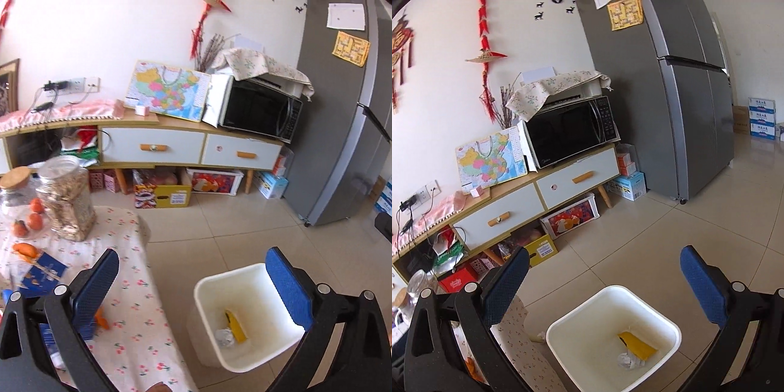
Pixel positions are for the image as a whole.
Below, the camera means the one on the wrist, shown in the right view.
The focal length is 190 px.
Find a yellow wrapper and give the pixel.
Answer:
(638, 348)

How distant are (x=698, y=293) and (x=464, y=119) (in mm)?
1194

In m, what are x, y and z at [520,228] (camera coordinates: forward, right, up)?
(1.061, -0.409, -0.195)

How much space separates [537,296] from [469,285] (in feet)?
2.600

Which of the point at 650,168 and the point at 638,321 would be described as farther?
the point at 650,168

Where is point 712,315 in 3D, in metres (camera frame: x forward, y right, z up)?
(0.056, 0.053, -0.054)

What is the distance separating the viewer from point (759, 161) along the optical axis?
111.1cm

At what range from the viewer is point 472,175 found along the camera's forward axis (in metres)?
0.907

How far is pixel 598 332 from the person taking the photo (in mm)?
399

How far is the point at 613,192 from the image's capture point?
134.6 centimetres

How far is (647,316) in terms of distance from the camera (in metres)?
0.332

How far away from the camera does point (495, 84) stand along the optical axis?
0.855 m

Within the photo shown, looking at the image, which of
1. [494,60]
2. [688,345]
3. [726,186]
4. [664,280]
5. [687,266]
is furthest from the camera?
[726,186]

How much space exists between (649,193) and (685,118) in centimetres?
58.0

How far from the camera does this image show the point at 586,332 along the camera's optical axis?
380 millimetres

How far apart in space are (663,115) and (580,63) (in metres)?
0.704

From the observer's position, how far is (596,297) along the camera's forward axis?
1.259 feet

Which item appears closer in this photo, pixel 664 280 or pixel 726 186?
pixel 664 280

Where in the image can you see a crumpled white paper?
(629, 360)
